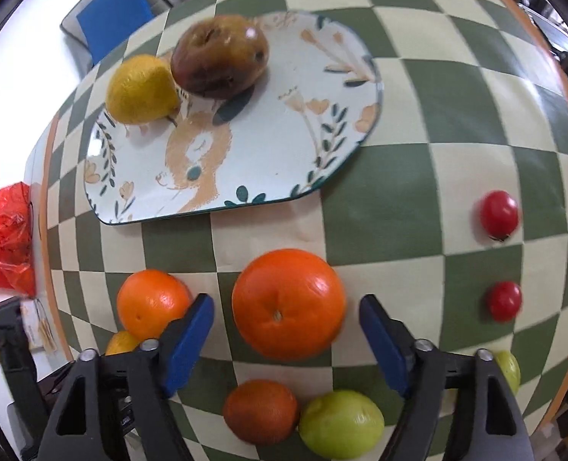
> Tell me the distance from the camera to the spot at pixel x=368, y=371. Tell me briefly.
13.9 centimetres from the camera.
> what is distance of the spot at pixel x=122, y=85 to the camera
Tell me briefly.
11.7 centimetres or so.
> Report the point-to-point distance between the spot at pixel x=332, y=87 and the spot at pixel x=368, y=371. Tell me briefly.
Around 19.7 centimetres.
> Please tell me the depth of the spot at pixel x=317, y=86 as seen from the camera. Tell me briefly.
Maybe 13.6 centimetres.
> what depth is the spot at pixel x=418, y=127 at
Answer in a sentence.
I'd estimate 12.8 centimetres.
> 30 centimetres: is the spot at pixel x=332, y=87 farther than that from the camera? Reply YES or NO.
NO.
